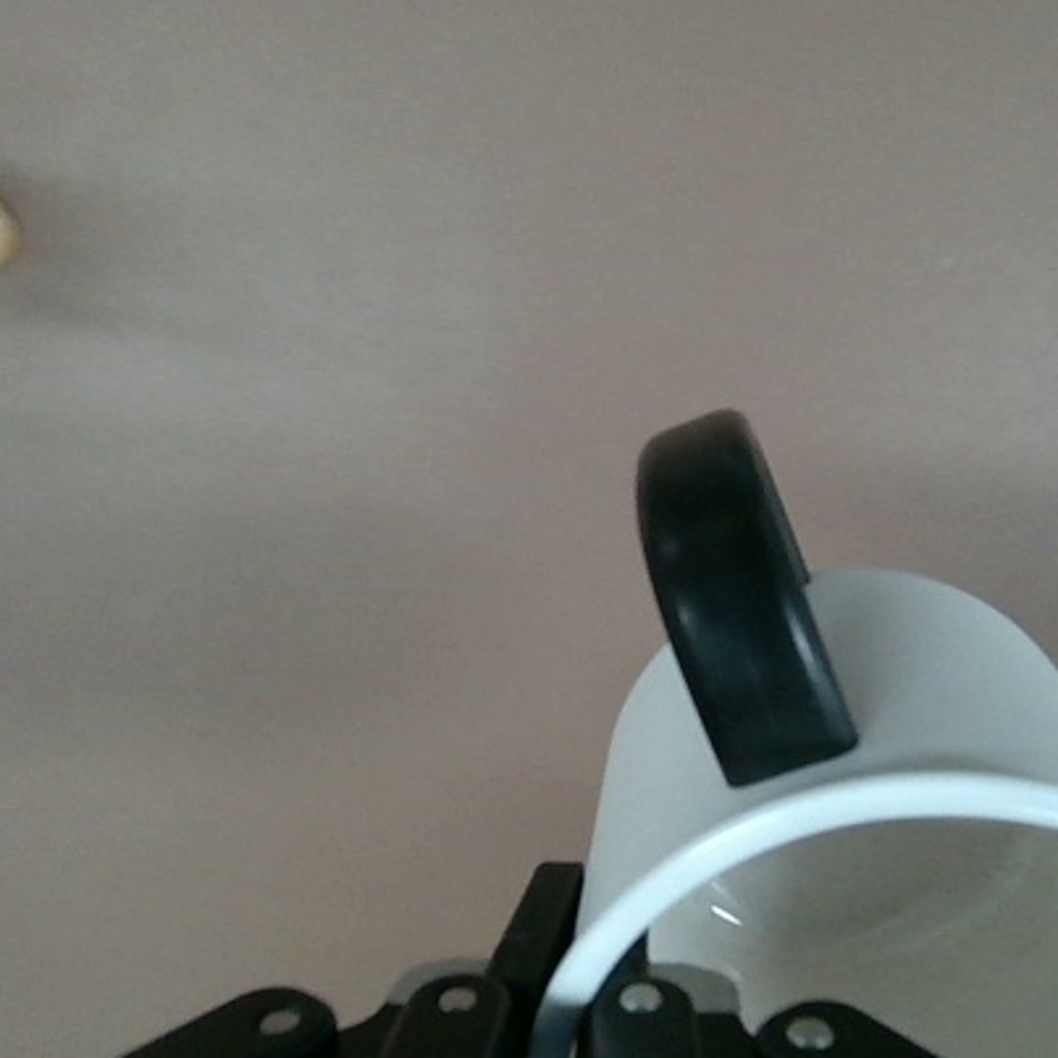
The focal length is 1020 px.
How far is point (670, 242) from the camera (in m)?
0.418
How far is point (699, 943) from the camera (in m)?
0.201
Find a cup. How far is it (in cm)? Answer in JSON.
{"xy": [972, 875], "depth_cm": 19.9}
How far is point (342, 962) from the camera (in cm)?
46.0
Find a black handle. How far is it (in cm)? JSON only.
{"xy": [728, 573], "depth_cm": 11.4}
